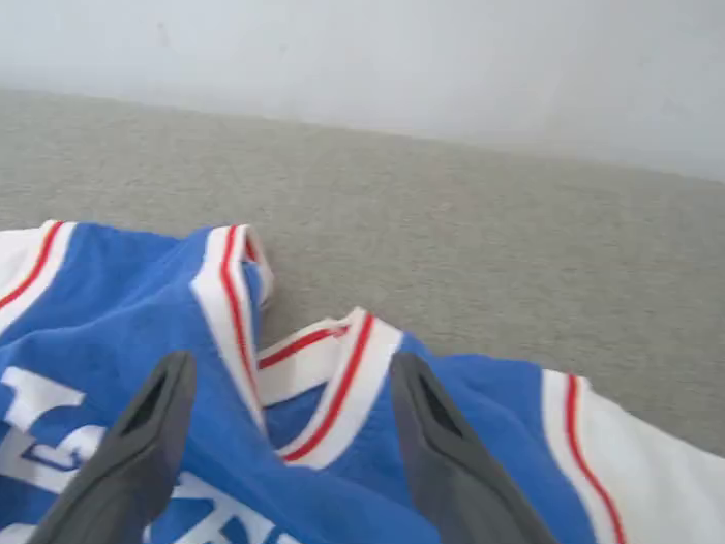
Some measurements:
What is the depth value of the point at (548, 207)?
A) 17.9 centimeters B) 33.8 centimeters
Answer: B
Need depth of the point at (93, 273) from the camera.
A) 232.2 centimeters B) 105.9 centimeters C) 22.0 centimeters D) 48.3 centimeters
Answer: C
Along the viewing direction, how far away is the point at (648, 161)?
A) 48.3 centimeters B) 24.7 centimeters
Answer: A
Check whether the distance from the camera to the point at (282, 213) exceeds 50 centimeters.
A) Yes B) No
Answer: B
